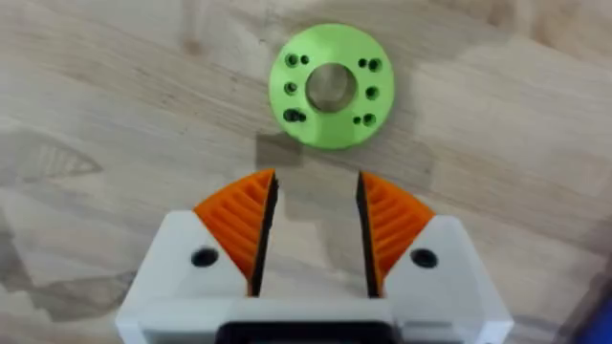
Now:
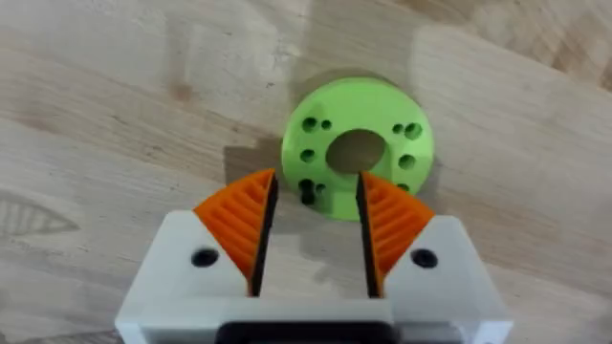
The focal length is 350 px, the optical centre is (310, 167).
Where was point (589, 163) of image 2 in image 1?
[535, 109]
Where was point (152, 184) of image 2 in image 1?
[165, 129]
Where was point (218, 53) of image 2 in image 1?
[221, 15]
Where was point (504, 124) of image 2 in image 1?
[456, 73]
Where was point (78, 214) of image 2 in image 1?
[103, 157]
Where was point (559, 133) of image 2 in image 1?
[505, 81]
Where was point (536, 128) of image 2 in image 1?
[485, 77]
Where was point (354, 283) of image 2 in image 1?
[338, 226]
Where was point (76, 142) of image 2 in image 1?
[106, 92]
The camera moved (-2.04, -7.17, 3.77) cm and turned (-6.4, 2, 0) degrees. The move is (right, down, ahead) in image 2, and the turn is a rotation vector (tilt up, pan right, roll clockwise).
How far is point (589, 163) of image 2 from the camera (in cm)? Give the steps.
In image 1: (535, 109)
Lens distortion: small
With the camera's turn undone = (535, 109) rotated by (6.4, -2, 0) degrees = (523, 70)
Parallax in y = 70 - 163 = -93 px
Pixels from centre = 70 - 167 = -97 px
Depth = (focal length · move down - pixels from centre · move ahead) / parallax = (350 · (-7.17) - (-97) · 3.77) / (-93) = (-2509.5 - (-365.69)) / (-93) = -2143.81 / (-93) = 23.1 cm
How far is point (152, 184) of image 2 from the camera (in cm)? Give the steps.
In image 1: (165, 129)
Lens distortion: small
With the camera's turn undone = (165, 129) rotated by (6.4, -2, 0) degrees = (148, 88)
Parallax in y = 88 - 184 = -96 px
Pixels from centre = 88 - 167 = -79 px
Depth = (focal length · move down - pixels from centre · move ahead) / parallax = (350 · (-7.17) - (-79) · 3.77) / (-96) = (-2509.5 - (-297.83)) / (-96) = -2211.67 / (-96) = 23.0 cm
